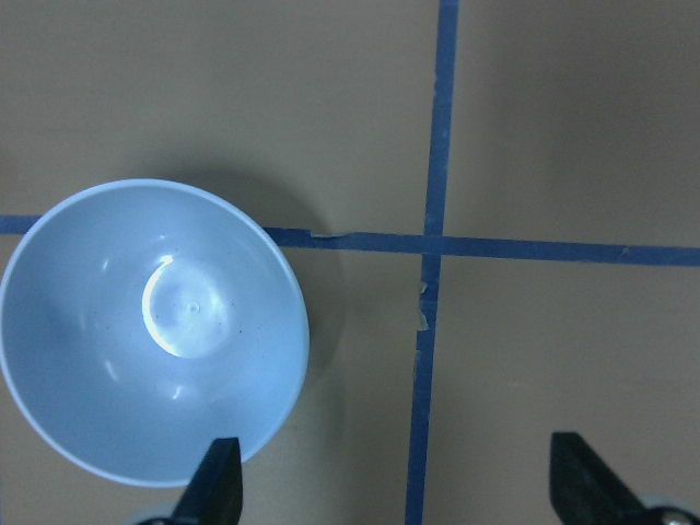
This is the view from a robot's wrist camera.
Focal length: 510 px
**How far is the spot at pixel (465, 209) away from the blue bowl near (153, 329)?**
16.3 centimetres.

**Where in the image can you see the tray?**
The camera can't see the tray from here.

